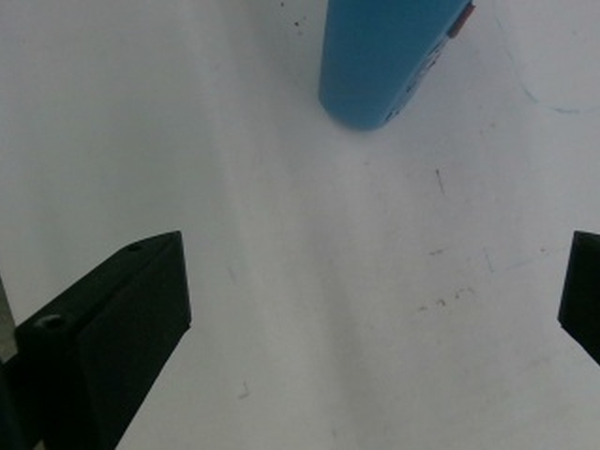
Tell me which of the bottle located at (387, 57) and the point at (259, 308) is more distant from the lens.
point at (259, 308)
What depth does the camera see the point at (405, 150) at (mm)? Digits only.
223
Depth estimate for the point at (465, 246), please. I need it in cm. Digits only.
22.1
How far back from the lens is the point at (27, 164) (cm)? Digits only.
22.7
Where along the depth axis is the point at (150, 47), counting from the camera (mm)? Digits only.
228
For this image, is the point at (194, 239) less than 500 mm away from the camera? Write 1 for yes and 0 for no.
1
